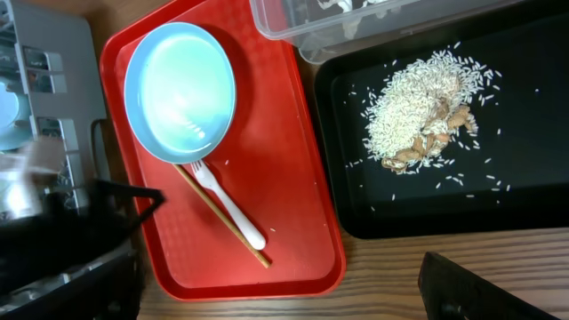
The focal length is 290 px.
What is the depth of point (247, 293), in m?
0.39
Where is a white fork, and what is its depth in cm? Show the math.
Position in the image: (206, 179)
Opposite edges: (193, 162), (262, 248)
Span in pixels = sqrt((262 - 193)**2 + (248 - 162)**2) = 110 px
Actual span ~ 14.9 cm
Distance = focal length * actual span / span in pixels = 290 * 14.9 / 110 = 39.3 cm
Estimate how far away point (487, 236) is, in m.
0.29
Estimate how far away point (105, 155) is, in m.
0.46
